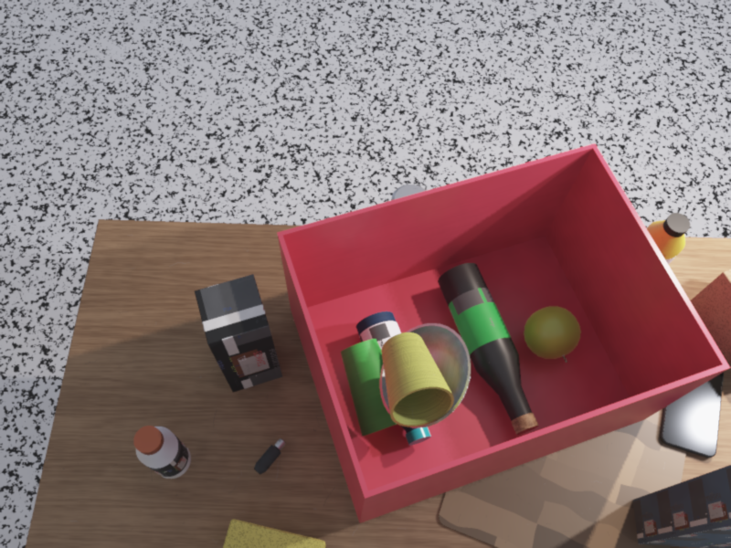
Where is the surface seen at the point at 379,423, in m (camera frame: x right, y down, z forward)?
(0.016, 0.174, 0.780)

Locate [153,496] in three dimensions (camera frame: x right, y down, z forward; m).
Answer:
(-0.264, 0.276, 0.834)

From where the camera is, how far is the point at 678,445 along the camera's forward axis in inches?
34.26

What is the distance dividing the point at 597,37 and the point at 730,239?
125.9 cm

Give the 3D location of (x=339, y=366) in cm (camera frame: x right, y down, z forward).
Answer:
(-3.5, 12.5, 90.9)

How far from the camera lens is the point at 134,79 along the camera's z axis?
194.4 cm

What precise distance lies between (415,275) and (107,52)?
1.469 metres

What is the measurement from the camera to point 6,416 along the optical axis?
1506mm

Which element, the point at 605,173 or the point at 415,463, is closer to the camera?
the point at 605,173

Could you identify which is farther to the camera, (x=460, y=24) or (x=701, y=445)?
(x=460, y=24)

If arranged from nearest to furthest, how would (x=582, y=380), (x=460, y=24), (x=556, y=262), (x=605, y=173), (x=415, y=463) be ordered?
(x=605, y=173)
(x=415, y=463)
(x=582, y=380)
(x=556, y=262)
(x=460, y=24)

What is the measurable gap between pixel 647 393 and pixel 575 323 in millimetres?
205

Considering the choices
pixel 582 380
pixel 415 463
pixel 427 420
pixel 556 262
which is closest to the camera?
pixel 427 420

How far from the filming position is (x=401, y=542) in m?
0.819

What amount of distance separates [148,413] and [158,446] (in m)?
0.148

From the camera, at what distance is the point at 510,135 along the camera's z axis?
6.220 ft

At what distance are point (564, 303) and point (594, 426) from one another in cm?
24.2

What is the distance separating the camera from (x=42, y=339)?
1.589m

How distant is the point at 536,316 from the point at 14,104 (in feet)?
5.464

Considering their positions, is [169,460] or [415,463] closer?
[169,460]

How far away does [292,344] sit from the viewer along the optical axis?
0.927m

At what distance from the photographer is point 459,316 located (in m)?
0.899

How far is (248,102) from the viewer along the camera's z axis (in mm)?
1919
